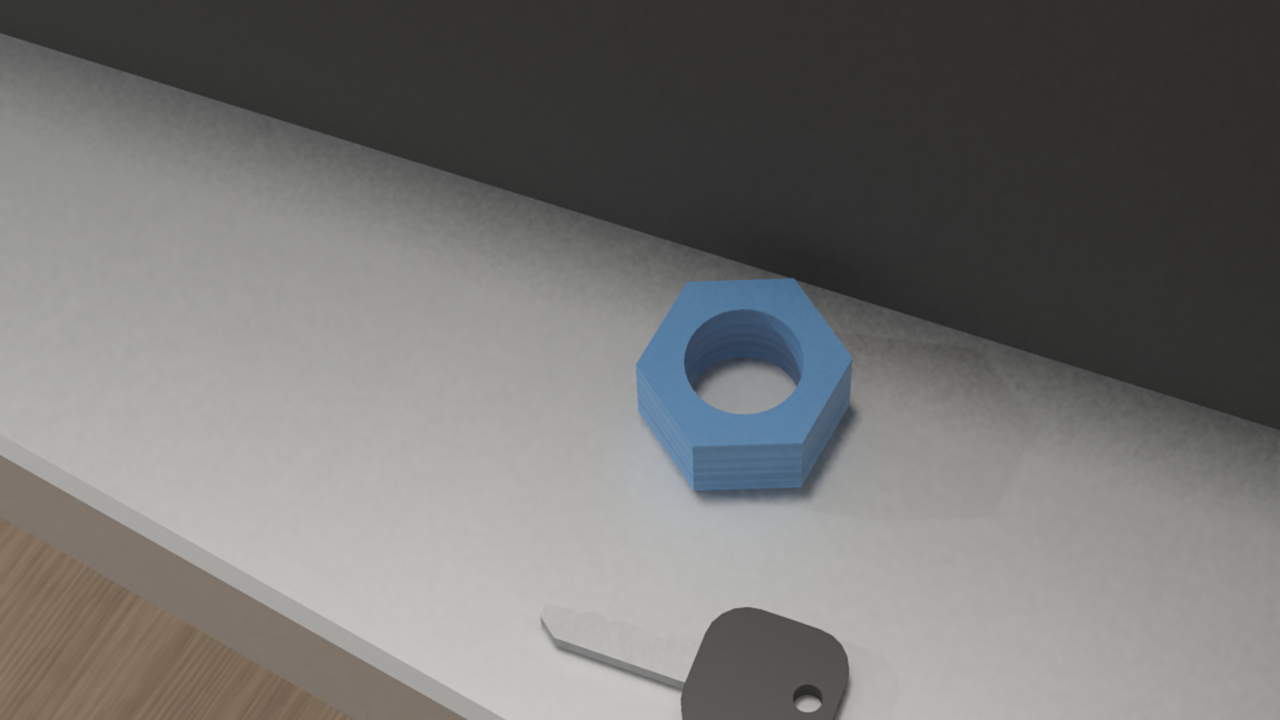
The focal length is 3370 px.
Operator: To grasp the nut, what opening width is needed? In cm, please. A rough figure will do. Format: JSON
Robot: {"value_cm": 3}
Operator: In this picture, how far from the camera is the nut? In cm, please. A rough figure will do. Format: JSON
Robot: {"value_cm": 47}
